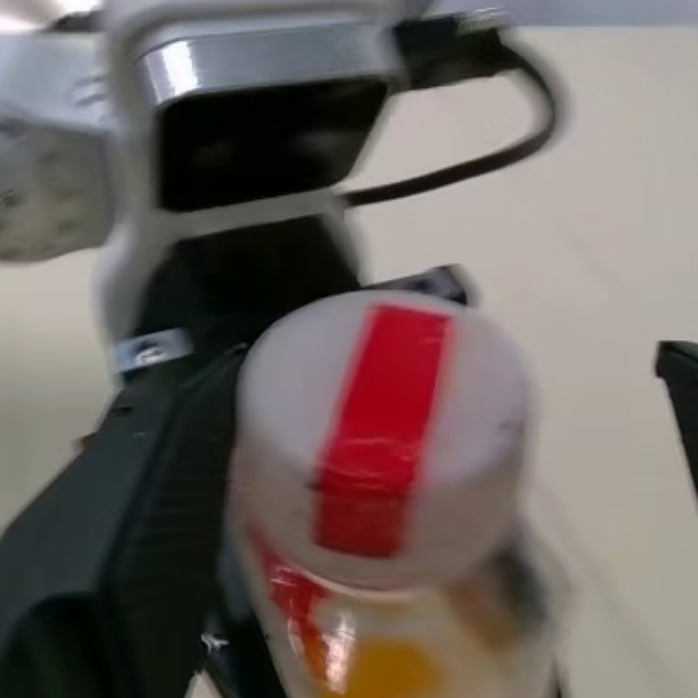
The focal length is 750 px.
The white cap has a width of 3.4 centimetres.
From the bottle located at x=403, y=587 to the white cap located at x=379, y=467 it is 1.9 centimetres.
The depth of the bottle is 9.2 centimetres.
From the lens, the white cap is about 8.3 centimetres away.
